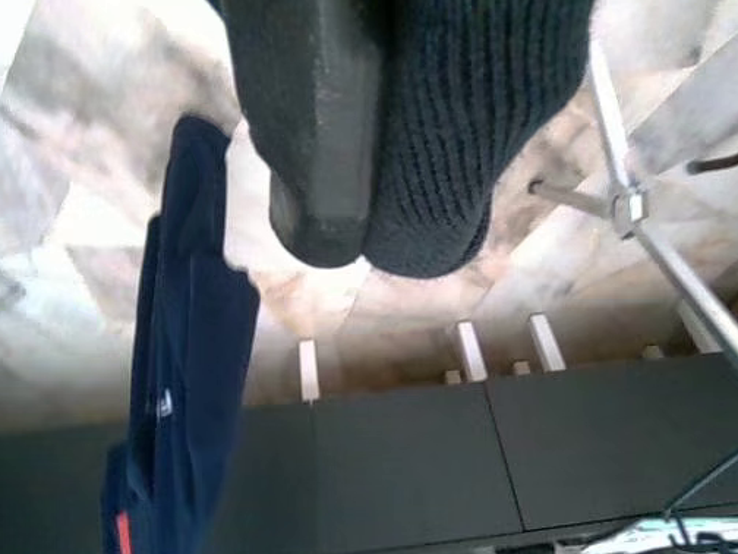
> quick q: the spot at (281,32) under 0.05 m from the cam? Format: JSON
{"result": false}
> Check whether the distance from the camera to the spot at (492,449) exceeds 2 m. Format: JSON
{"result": false}
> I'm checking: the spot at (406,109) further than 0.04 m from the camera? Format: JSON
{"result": true}
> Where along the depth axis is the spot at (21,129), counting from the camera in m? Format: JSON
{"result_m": 0.879}
